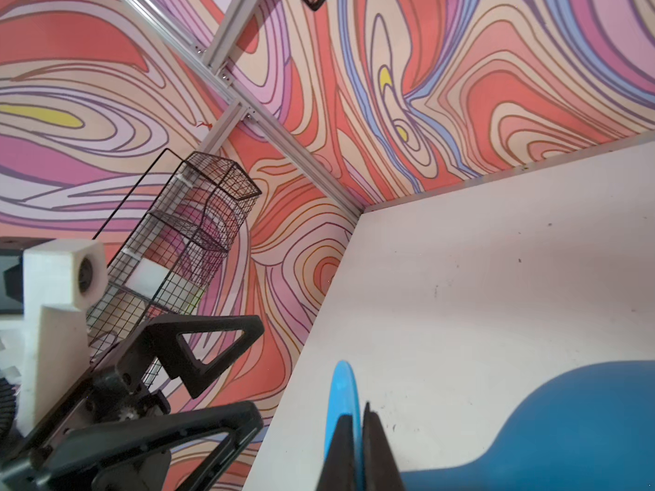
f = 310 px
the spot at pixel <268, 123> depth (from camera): 738 mm.
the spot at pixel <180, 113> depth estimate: 658 mm.
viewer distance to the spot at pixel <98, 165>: 580 mm.
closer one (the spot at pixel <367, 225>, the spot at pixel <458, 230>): The spot at pixel <458, 230>.
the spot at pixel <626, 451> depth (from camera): 88 mm.
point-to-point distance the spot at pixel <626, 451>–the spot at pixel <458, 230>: 472 mm.
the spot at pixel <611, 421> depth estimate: 96 mm.
